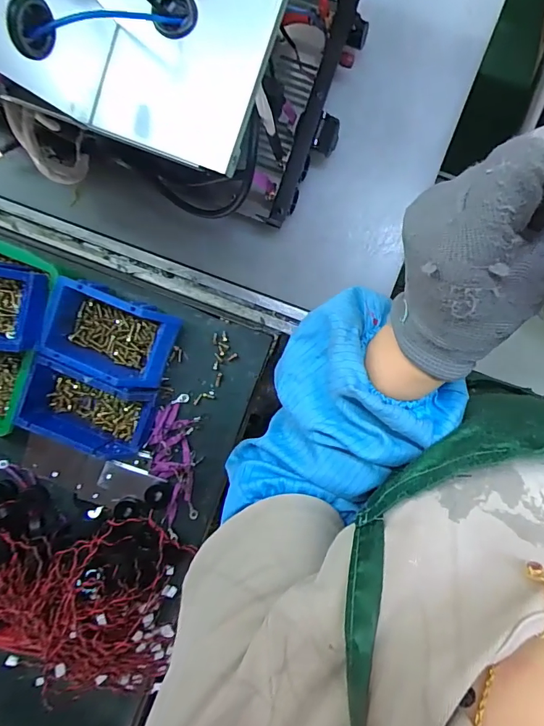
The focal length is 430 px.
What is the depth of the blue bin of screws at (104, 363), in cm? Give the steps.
Edge pixels: (45, 314), (168, 360)
Physical span ≈ 18.2 cm
Span in pixels = √((168 - 45)² + (360 - 314)²) = 131 px
Distance = focal length × physical span / span in pixels = 430 × 18.2 / 131 = 59.7 cm
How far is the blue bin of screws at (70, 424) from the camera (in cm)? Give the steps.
Edge pixels: (23, 395), (149, 431)
Physical span ≈ 18.5 cm
Span in pixels = √((149 - 23)² + (431 - 395)²) = 131 px
Distance = focal length × physical span / span in pixels = 430 × 18.5 / 131 = 60.7 cm
